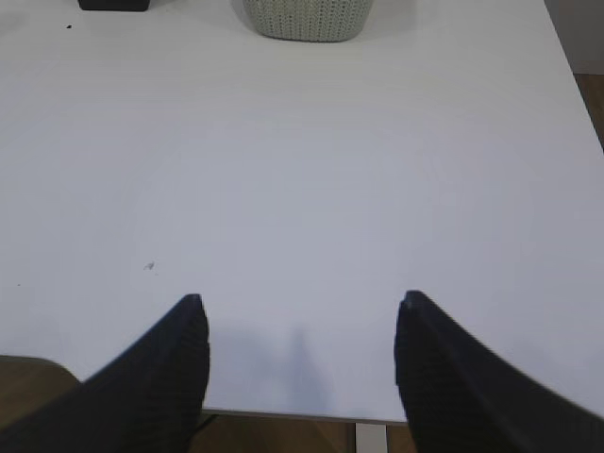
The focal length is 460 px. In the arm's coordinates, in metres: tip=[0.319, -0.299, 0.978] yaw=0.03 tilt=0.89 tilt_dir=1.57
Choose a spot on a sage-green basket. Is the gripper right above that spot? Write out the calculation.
Sage-green basket: at (307, 19)
Spot straight below the gripper: (282, 389)
Offset right in the image ≈ 0.023 m
Offset up in the image ≈ 0.350 m
Image right, in the arm's axes = (cos(yaw), sin(yaw)) = (cos(0.03), sin(0.03)) = (1.000, 0.030)
Image up, in the arm's axes = (-sin(yaw), cos(yaw)) = (-0.030, 1.000)
Move = offset right × image right + offset up × image up = 0.023 × (1.000, 0.030) + 0.350 × (-0.030, 1.000) = (0.013, 0.351) m
Goal = tip + move = (0.319, -0.299) + (0.013, 0.351) = (0.332, 0.052) m
Length of the move = √(0.013² + 0.351²) = 0.351 m
Lined up (within 0.02 m)? 0.351 ≥ 0.02, so no
